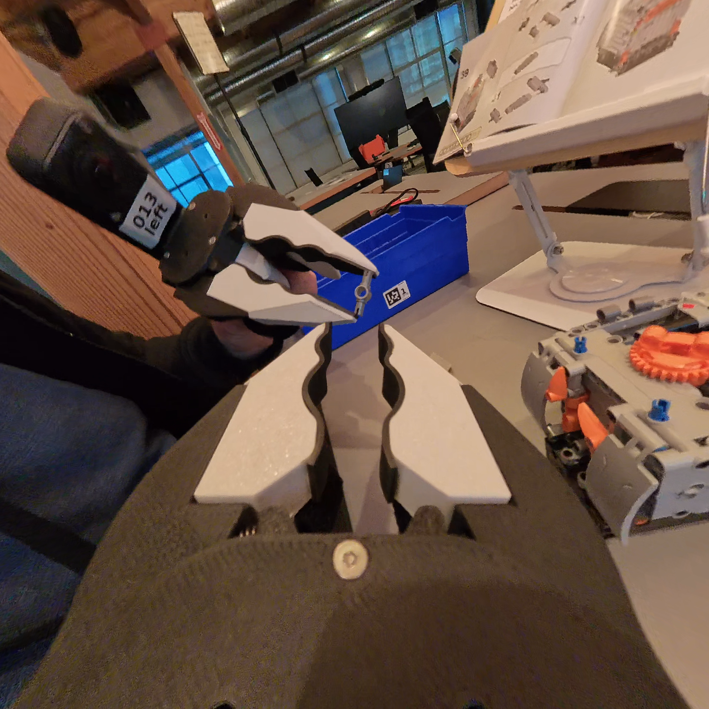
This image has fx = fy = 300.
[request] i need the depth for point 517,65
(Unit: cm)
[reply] 27.6 centimeters
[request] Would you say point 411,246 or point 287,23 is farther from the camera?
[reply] point 287,23
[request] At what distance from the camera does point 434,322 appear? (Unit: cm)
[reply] 41.2 centimeters
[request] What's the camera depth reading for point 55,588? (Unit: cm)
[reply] 17.6 centimeters
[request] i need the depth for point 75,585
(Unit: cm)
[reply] 18.4 centimeters
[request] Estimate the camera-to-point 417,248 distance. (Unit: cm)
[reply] 42.7 centimeters
